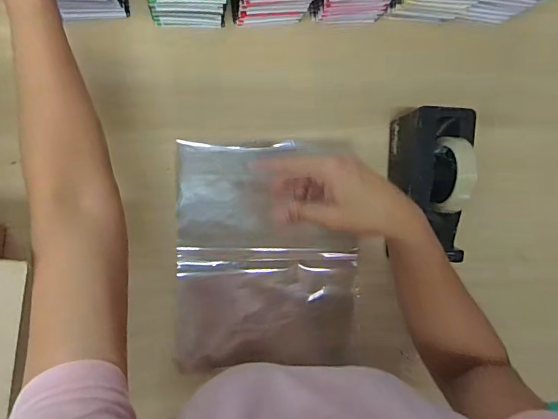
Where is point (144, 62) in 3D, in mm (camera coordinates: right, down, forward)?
(-191, -208, 584)

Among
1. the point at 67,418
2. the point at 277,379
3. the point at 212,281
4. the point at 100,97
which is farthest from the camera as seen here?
the point at 212,281

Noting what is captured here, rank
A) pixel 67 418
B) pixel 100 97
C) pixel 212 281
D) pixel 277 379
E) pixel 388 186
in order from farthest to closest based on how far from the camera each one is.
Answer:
pixel 212 281 → pixel 100 97 → pixel 388 186 → pixel 277 379 → pixel 67 418

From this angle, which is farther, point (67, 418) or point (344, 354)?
point (344, 354)

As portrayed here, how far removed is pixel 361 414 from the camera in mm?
299

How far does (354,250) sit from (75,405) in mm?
442

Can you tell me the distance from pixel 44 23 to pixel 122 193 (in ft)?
0.904

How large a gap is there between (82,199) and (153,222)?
0.288 meters

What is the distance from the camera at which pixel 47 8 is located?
36.7cm

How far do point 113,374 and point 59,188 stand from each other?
162mm

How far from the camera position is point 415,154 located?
1.832ft

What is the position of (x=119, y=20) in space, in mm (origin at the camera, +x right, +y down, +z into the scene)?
(-216, -255, 555)

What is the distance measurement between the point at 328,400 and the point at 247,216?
327 millimetres

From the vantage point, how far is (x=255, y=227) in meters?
0.602

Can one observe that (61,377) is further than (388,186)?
No

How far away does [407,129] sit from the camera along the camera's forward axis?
1.879 feet

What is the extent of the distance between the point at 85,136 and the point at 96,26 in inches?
10.60

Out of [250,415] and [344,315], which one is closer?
[250,415]

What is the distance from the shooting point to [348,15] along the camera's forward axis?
601 millimetres

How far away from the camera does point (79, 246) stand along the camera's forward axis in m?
0.300

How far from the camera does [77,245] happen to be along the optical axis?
11.84 inches

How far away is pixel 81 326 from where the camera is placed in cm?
27.2

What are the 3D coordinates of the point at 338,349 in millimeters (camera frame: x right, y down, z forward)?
(86, 205, 620)
